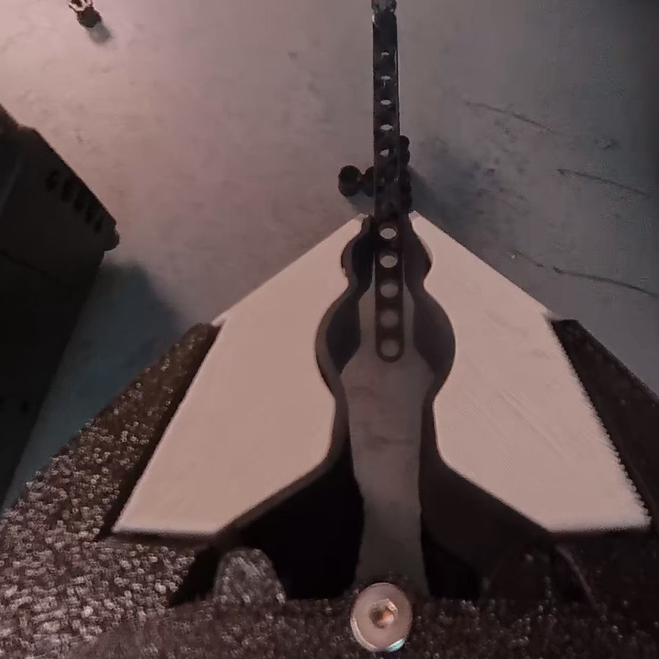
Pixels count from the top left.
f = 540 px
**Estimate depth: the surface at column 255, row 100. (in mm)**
181 mm

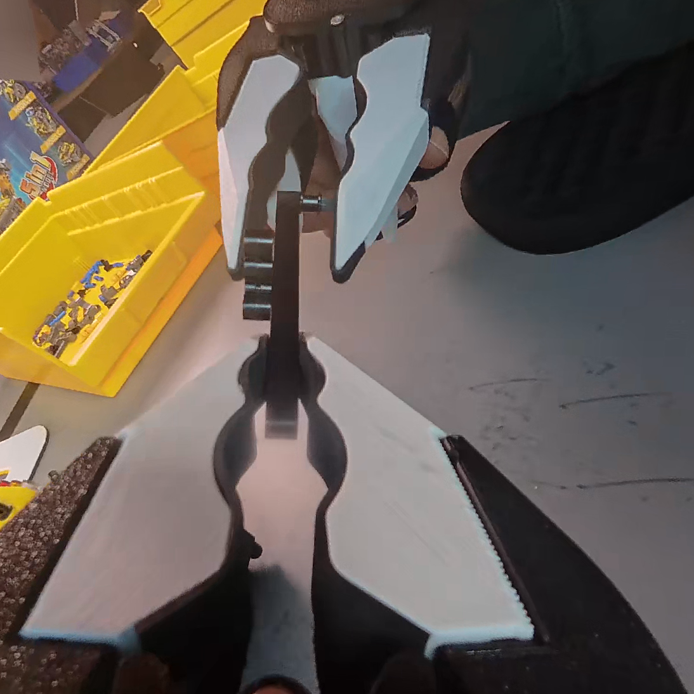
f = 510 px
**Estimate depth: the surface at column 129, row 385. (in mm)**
406 mm

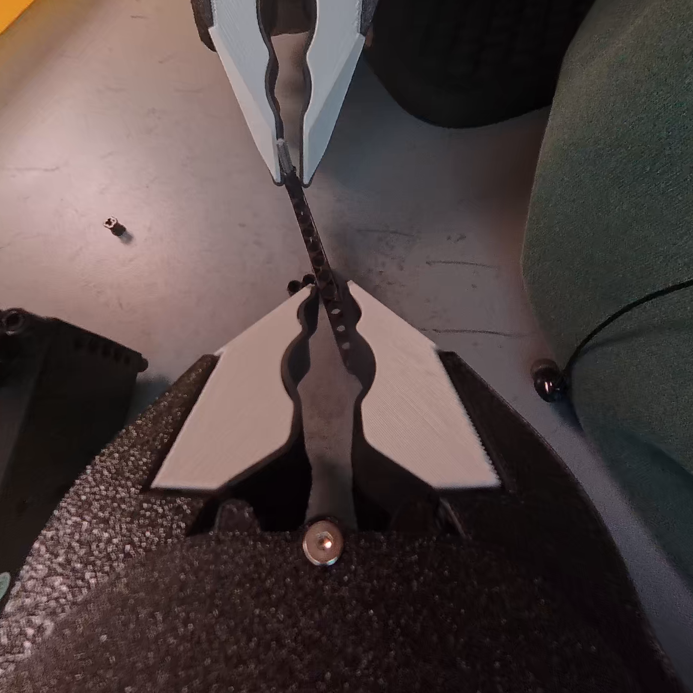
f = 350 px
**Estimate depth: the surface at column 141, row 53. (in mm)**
219 mm

